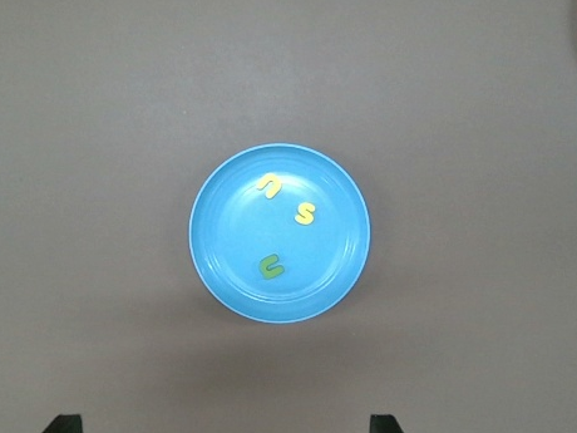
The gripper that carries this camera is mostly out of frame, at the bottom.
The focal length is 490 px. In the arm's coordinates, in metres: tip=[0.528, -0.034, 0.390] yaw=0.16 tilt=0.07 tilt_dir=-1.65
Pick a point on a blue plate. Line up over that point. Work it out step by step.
Blue plate: pixel (277, 232)
Where the gripper would land: (255, 243)
Offset right in the image ≈ 0.026 m
Offset up in the image ≈ 0.011 m
Image right, in the arm's axes = (cos(yaw), sin(yaw)) = (cos(0.16), sin(0.16)) = (0.987, 0.159)
Image up, in the arm's axes = (-sin(yaw), cos(yaw)) = (-0.159, 0.987)
Move = offset right · image right + offset up · image up = 0.026 · (0.987, 0.159) + 0.011 · (-0.159, 0.987) = (0.024, 0.015) m
New position = tip + move = (0.528, -0.034) + (0.024, 0.015) = (0.552, -0.019) m
Length of the move = √(0.024² + 0.015²) = 0.028 m
Lined up to begin with (within 0.02 m)? 0.028 ≥ 0.02, so no
